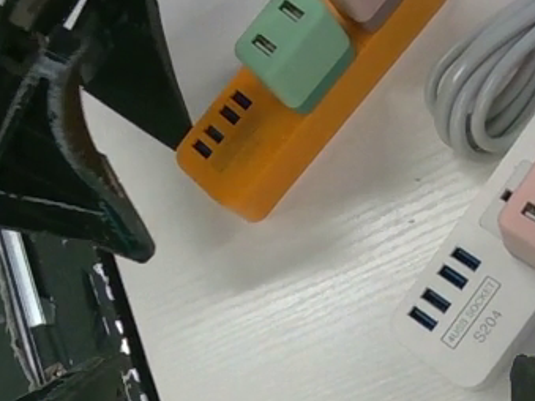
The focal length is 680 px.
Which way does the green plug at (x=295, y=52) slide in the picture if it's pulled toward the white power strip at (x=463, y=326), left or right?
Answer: right
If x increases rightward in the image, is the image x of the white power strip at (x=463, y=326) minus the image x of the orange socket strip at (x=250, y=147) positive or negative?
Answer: positive
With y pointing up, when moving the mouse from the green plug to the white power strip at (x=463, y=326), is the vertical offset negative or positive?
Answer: negative
